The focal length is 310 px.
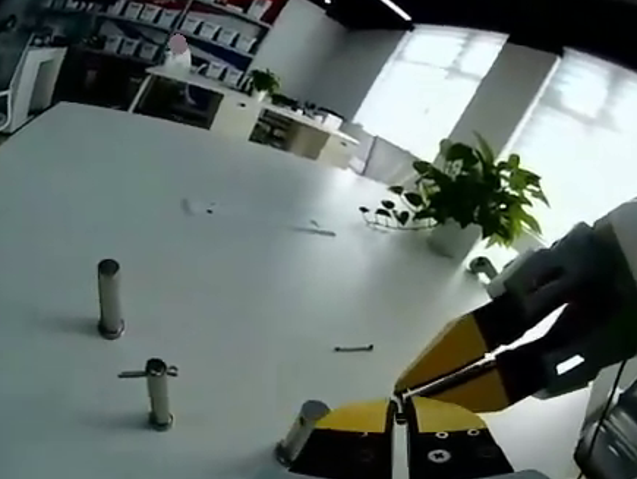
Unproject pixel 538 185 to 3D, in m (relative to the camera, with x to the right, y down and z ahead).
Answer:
(0.574, -0.160, 0.669)

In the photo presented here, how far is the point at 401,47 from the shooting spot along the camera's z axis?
3878mm

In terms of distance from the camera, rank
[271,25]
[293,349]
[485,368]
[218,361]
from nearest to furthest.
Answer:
[485,368] → [218,361] → [293,349] → [271,25]

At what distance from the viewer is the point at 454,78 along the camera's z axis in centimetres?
303.7

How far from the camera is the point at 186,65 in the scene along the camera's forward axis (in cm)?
326.8

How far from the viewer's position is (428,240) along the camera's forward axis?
889mm

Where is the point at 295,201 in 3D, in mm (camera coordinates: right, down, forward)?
(-54, -85, 692)

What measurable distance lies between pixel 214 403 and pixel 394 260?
0.505 metres

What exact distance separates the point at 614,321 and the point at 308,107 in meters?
4.081

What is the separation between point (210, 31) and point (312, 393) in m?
5.324

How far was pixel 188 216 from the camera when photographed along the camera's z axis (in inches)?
17.43

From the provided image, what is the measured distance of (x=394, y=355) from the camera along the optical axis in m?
0.351

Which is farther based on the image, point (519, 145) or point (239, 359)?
point (519, 145)

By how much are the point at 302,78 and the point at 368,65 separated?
4.300 feet

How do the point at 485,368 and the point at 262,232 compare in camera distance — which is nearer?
the point at 485,368

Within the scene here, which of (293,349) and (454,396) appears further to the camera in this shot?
(293,349)

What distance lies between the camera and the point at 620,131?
4.842ft

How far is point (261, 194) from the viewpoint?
2.126 ft

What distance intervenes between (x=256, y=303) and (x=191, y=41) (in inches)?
203.93

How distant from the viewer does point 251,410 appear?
217mm

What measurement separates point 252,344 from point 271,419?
0.082 meters

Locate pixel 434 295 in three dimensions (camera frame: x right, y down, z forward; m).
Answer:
(0.222, 0.108, 0.562)

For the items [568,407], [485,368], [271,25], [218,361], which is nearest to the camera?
[485,368]
